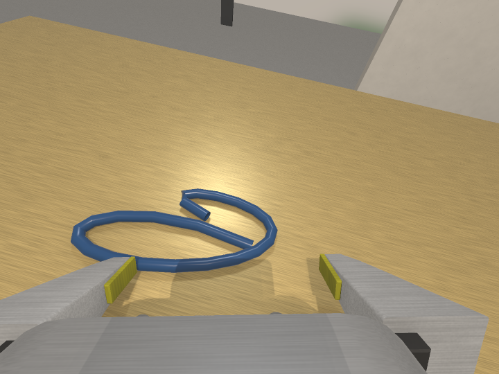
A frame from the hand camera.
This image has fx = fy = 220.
Q: sideways offset pixel 122,250 vs gripper
A: 60 millimetres left
B: 60 millimetres right
A: A
Q: Looking at the gripper, is pixel 358,120 off to its left or its right?
A: right
B: left
A: A
Q: Relative to the TCP, is pixel 8,115 off to the right?
A: No
B: Yes
A: A
Q: Please report the distance between the lens and pixel 122,250.
A: 125 millimetres
B: 268 millimetres
C: 58 millimetres
D: 573 millimetres
A: A
Q: How far up or down in the gripper frame must the TCP shift to be aligned with pixel 8,115?
A: 79 millimetres down
B: 79 millimetres up
A: B
